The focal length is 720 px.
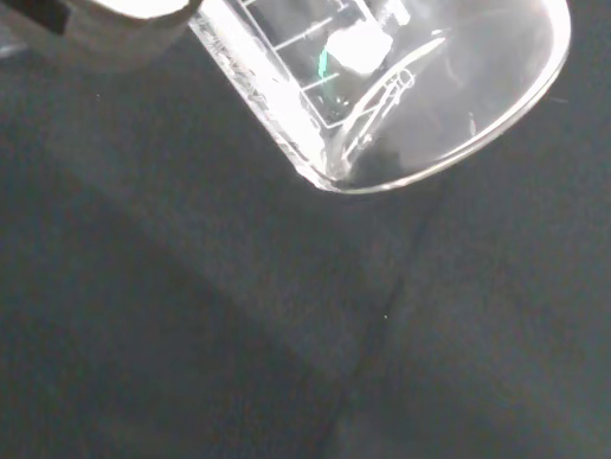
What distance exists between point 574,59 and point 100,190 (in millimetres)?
286

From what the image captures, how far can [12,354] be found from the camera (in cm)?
22.8

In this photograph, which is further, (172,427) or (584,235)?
(584,235)

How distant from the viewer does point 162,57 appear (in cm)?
27.2

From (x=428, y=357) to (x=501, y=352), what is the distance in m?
0.046

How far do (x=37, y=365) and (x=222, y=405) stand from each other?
68 mm

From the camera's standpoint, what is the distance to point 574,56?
0.413m

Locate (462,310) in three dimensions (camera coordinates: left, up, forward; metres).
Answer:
(-0.073, -0.037, 0.338)

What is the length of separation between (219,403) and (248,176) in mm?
88

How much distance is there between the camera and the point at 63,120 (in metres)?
0.248

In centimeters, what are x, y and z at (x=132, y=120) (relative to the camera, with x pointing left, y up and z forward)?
(6.3, 4.0, 26.2)

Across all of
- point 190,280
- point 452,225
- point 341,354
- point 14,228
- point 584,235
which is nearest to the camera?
point 14,228

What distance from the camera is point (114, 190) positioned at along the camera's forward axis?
0.833 feet

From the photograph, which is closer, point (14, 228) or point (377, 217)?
point (14, 228)

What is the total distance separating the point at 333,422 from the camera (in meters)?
0.290

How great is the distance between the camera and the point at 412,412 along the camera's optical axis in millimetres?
313

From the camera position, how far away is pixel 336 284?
301 millimetres

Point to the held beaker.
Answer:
(379, 46)
